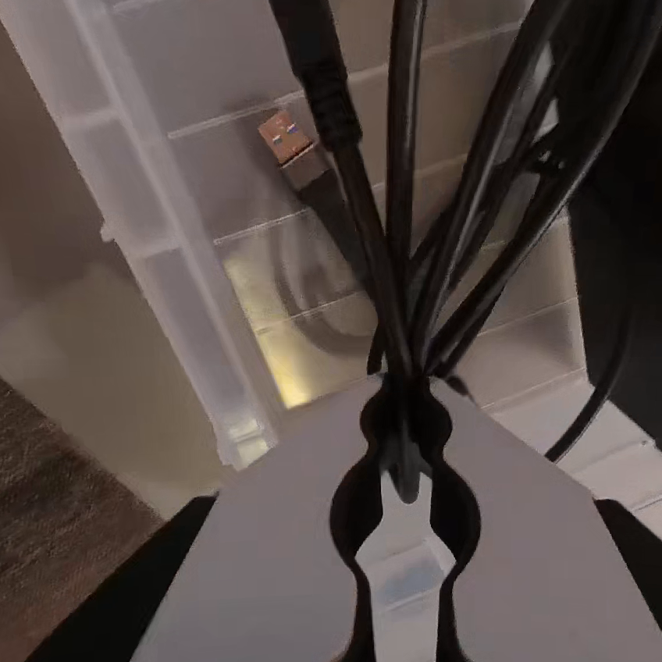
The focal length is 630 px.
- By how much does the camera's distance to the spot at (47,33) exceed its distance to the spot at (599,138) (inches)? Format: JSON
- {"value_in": 0.9}
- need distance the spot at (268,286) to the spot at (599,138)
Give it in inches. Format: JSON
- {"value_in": 5.0}
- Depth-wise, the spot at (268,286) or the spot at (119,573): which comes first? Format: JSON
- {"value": "spot at (119,573)"}
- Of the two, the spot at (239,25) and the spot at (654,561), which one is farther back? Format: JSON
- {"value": "spot at (239,25)"}
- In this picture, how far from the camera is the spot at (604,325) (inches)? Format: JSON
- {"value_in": 9.7}
